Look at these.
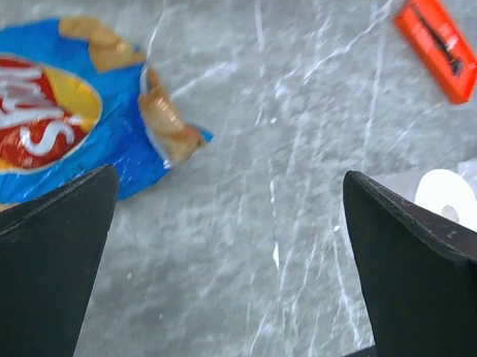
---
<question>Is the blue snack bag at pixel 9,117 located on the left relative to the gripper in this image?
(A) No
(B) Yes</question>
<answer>B</answer>
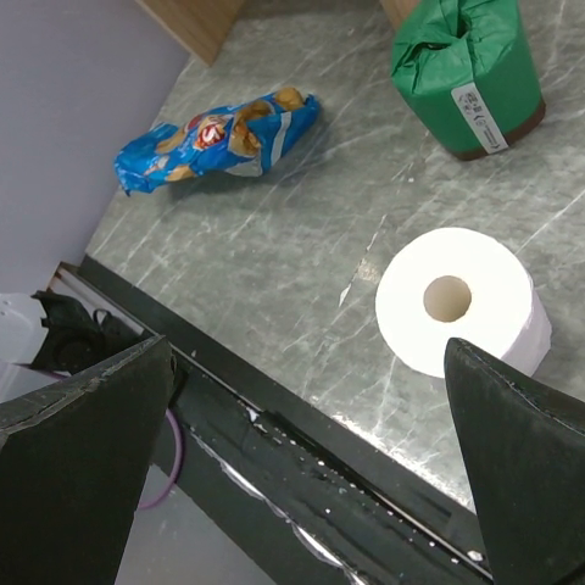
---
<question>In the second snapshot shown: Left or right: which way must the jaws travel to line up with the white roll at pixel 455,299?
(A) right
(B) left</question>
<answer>A</answer>
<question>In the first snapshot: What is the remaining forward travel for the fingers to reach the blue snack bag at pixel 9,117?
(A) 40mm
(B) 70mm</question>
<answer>B</answer>
